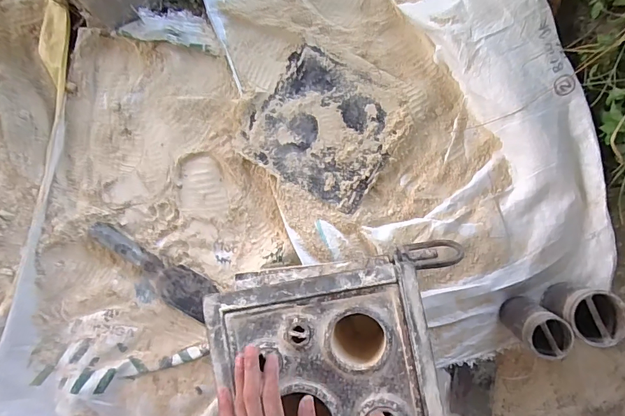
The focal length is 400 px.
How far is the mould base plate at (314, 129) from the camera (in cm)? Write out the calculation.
Edge pixels: (254, 104), (378, 174)
Real size ≈ 23.9 cm
Size in pixels = √((378 − 254)² + (174 − 104)²) = 142 px
Depth = focal length × real size / size in pixels = 400 × 23.9 / 142 = 67.3 cm
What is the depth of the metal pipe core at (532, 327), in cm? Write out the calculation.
Edge pixels: (502, 304), (569, 351)
Real size ≈ 12.1 cm
Size in pixels = √((569 − 502)² + (351 − 304)²) = 82 px
Depth = focal length × real size / size in pixels = 400 × 12.1 / 82 = 59.0 cm
